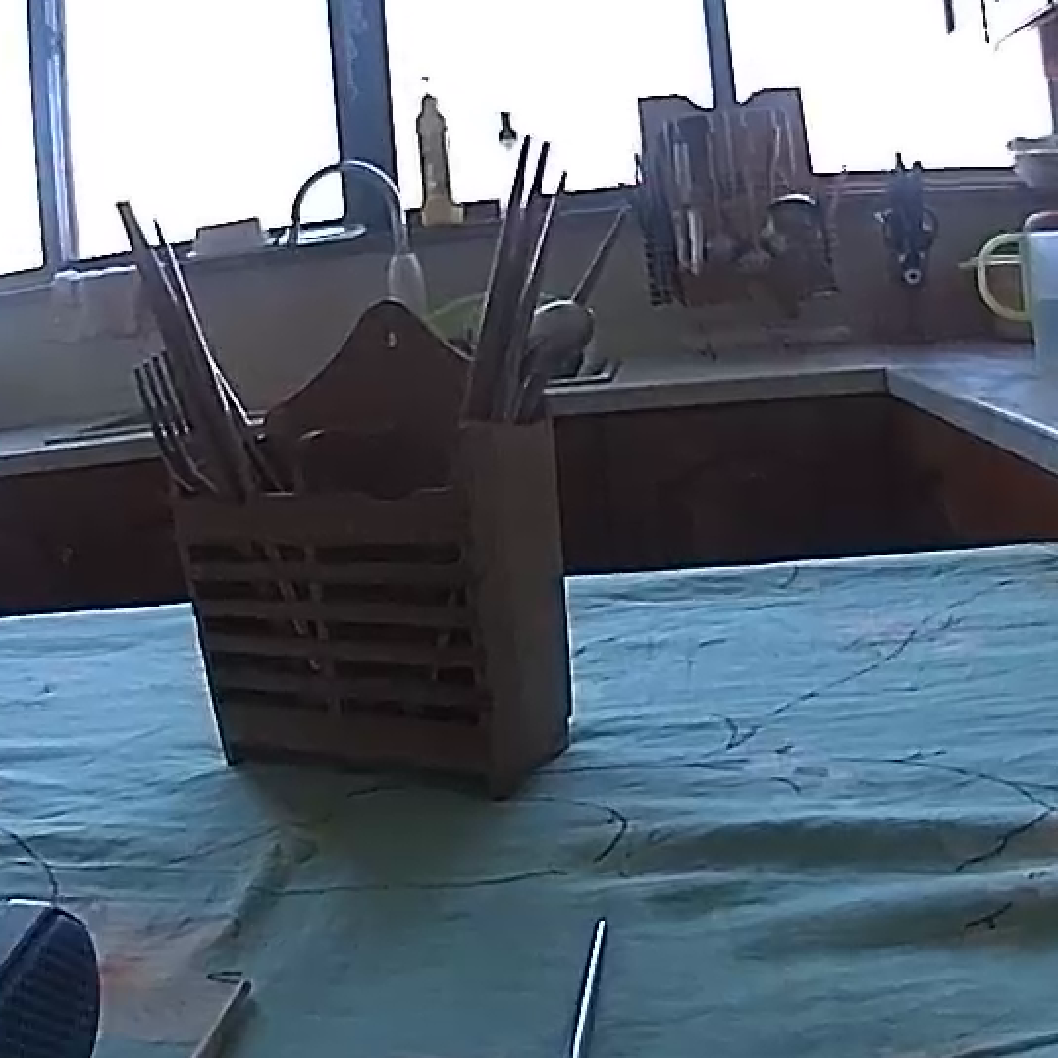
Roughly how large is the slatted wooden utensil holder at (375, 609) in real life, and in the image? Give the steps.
Physical size ~ 18.6 cm
Opposite edges: (353, 328), (383, 767)
Size in pixels = sqrt((383 - 353)**2 + (767 - 328)**2) = 440 px
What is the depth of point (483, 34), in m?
2.078
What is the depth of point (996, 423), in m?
0.969
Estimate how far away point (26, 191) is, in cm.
217.1
